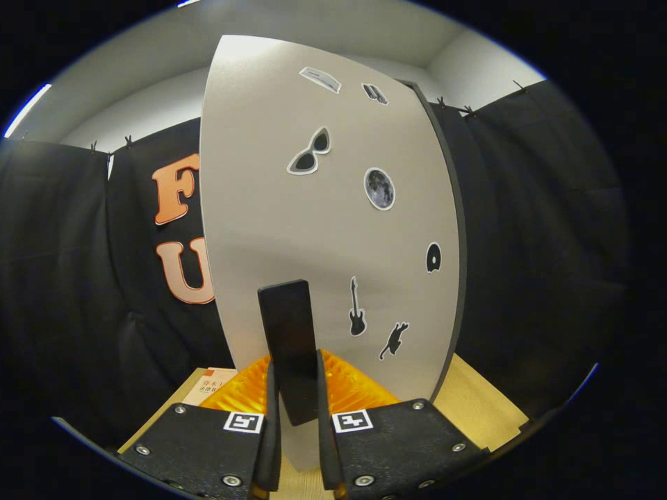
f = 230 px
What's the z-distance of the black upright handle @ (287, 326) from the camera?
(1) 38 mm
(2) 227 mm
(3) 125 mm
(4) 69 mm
3
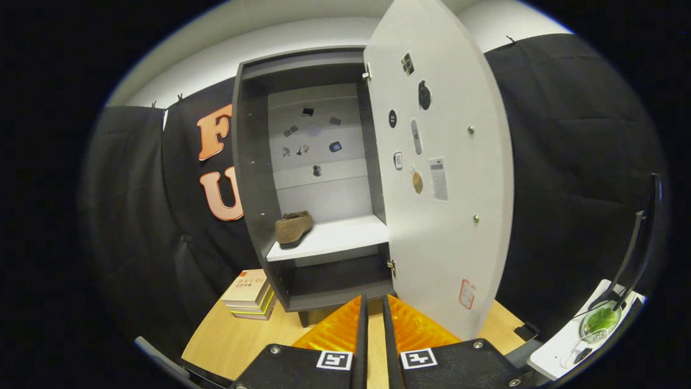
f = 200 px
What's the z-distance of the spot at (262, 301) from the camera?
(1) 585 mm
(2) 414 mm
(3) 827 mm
1
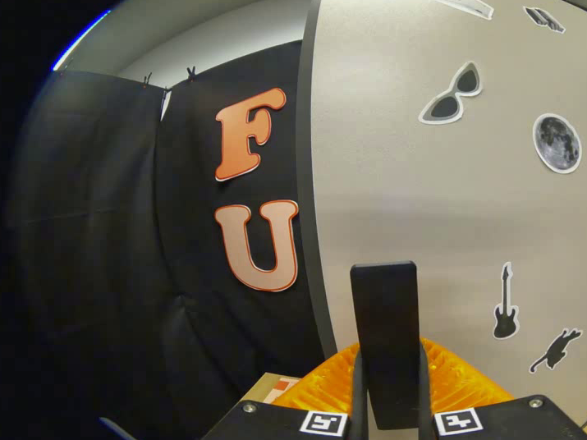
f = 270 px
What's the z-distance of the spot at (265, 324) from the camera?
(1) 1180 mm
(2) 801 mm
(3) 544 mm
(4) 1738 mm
2
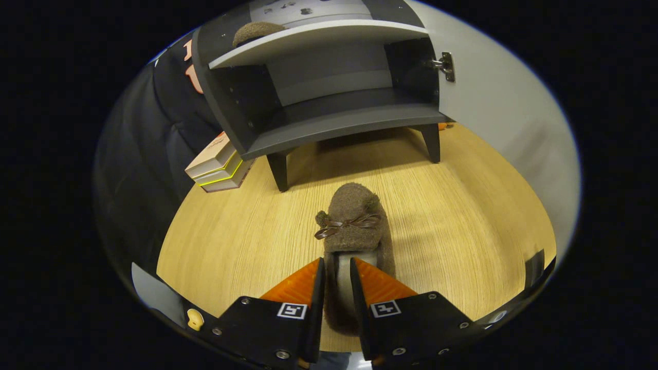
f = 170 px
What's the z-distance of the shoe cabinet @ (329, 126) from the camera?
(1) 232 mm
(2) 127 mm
1
